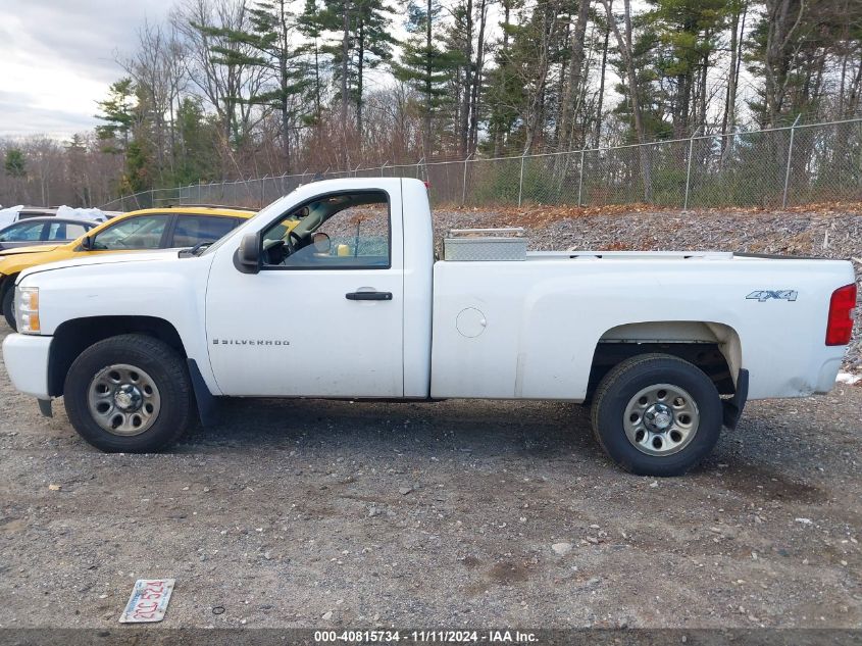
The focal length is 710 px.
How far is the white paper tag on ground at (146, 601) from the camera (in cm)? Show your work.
Edges: (119, 622), (174, 579)
True size ≈ 32.1 cm
Size in pixels = √((174 − 119)² + (622 − 579)²) = 70 px
Distance = focal length × true size ÷ size in pixels = 710 × 32.1 ÷ 70 = 325.6 cm
